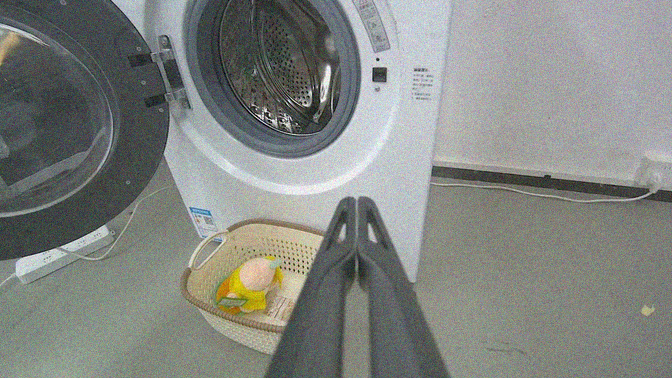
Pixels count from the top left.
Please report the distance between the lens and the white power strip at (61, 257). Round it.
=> 33 in
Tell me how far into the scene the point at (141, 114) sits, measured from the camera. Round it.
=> 21 in
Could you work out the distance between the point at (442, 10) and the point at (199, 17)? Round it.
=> 16 in
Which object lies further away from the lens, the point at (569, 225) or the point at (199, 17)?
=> the point at (569, 225)
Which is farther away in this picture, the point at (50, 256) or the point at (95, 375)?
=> the point at (50, 256)
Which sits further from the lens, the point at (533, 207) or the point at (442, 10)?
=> the point at (533, 207)
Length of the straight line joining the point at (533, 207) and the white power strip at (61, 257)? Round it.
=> 56 in
